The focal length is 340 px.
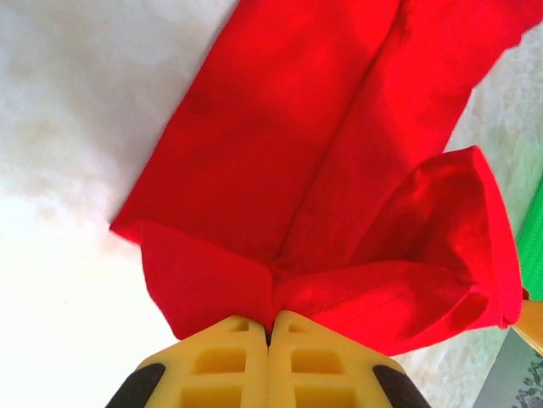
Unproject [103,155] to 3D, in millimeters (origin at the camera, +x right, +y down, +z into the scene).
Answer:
(-78, -25, 161)

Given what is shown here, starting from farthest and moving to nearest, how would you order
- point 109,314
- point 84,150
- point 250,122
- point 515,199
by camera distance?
point 515,199 > point 250,122 > point 109,314 > point 84,150

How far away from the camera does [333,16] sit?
21.9 cm

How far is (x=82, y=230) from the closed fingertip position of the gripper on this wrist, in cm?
11.6

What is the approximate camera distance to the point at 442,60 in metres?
0.29

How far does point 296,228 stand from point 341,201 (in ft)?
0.15

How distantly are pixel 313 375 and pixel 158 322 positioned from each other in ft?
0.52

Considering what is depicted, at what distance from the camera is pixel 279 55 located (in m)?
0.20

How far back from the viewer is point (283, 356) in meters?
0.07

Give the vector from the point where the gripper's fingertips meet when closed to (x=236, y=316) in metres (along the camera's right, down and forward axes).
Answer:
(-0.009, -0.006, -0.007)

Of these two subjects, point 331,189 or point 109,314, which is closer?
point 109,314

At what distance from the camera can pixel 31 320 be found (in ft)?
0.52

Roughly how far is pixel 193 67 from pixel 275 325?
14.6 centimetres

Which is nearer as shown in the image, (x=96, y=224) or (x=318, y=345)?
(x=318, y=345)

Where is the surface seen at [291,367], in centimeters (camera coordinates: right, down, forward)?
(0.5, 3.1, 6.4)

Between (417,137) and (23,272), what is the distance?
0.970 ft

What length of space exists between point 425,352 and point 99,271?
42.4 cm

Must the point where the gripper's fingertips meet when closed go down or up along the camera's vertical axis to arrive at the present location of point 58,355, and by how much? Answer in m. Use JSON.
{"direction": "down", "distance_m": 0.041}

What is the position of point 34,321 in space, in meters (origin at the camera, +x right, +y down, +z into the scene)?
(-0.111, 0.055, 0.158)

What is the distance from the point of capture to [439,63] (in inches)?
11.24

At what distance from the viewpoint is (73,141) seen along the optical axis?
0.15 m

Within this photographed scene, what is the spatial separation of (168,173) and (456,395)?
61.2 centimetres

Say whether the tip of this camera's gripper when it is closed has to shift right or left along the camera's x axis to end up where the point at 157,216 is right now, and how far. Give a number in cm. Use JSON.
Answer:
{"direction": "left", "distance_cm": 5.9}

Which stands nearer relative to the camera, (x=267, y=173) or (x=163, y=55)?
(x=163, y=55)

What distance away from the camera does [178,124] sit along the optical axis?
178mm

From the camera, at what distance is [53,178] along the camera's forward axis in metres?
0.15

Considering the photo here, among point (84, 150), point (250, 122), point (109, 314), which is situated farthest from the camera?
point (250, 122)
